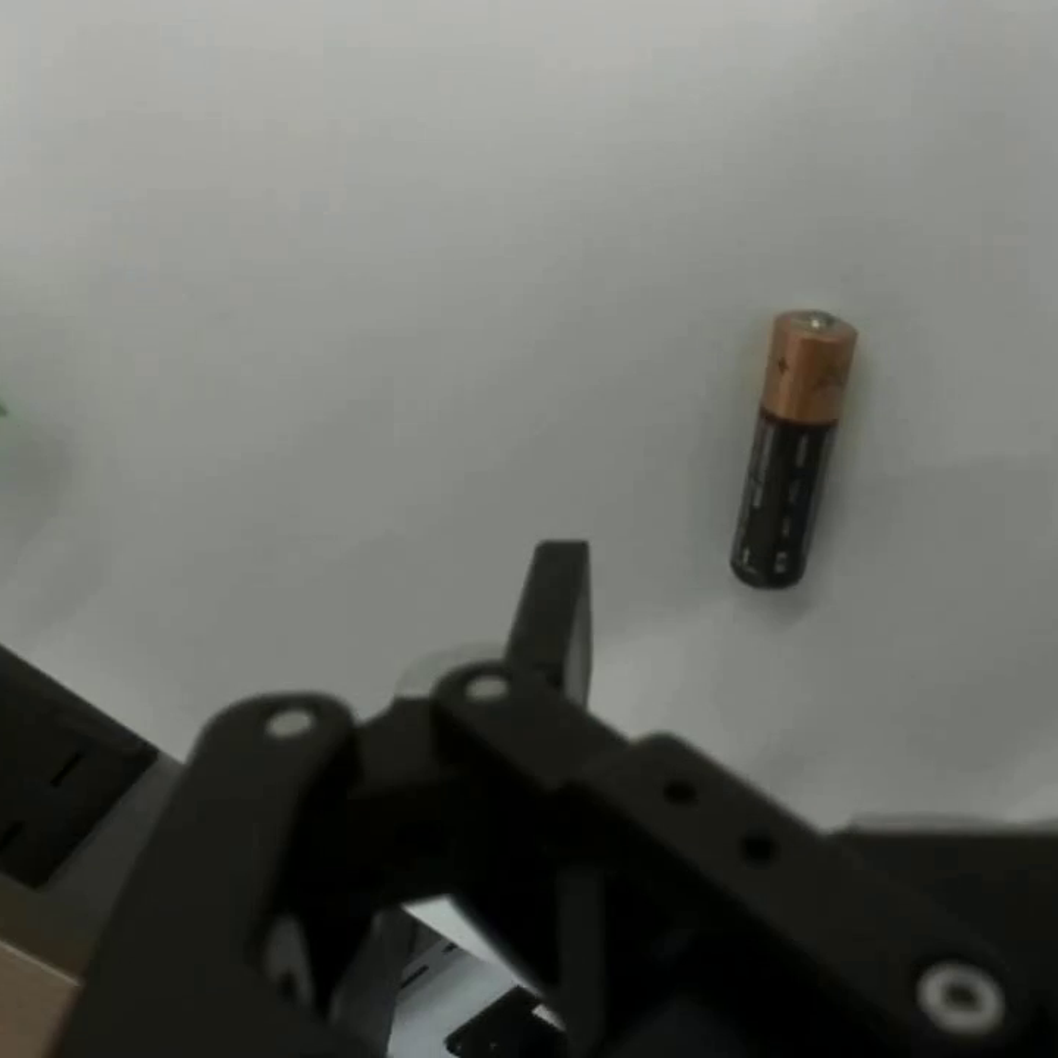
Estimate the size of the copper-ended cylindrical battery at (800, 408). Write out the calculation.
Real size: about 4.9 cm
Edge pixels: (768, 587), (819, 311)
Size in the image = sqrt((819 - 768)^2 + (587 - 311)^2) = 281 px
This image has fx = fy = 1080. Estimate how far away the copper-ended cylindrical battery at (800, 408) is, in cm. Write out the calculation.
Distance from the camera = focal length * real size / size in the image = 1080 * 4.9 / 281 = 18.8 cm
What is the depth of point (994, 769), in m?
0.23
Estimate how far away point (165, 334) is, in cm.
17.7
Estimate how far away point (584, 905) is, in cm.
9.7
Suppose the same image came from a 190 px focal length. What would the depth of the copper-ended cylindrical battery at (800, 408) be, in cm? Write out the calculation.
Distance from the camera = focal length * real size / size in the image = 190 * 4.9 / 281 = 3.3 cm
